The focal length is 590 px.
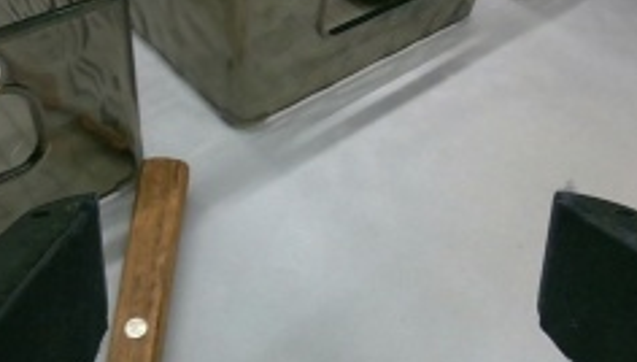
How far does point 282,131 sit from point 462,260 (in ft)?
0.274

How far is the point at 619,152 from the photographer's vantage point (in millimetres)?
250

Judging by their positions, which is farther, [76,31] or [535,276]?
[535,276]

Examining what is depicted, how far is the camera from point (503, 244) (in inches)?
8.27

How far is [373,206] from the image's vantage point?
0.213 metres

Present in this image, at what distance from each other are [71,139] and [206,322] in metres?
0.067

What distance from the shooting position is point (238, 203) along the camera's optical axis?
20.5 centimetres

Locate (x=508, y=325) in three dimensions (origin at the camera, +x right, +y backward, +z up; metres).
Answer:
(0.060, -0.189, -0.046)

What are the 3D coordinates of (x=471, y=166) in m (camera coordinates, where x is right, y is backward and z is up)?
(0.059, -0.233, 0.006)

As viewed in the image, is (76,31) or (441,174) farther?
(441,174)

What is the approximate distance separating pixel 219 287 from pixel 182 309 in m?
0.014

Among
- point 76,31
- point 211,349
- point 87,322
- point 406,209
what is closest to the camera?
point 87,322

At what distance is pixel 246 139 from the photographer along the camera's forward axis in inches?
8.87

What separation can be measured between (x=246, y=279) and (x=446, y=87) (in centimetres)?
13.2

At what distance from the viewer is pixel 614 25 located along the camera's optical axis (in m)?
0.315

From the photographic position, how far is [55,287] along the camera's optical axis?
0.250ft

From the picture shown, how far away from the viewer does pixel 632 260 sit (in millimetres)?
80

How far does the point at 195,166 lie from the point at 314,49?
6.2 cm

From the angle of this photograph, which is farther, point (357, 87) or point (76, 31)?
point (357, 87)

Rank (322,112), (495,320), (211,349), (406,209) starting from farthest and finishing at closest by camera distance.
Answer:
(322,112)
(406,209)
(495,320)
(211,349)

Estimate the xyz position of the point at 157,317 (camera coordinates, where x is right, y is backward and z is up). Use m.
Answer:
(-0.045, -0.161, -0.038)

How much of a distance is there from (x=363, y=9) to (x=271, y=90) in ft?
0.299

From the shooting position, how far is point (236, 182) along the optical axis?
0.691ft
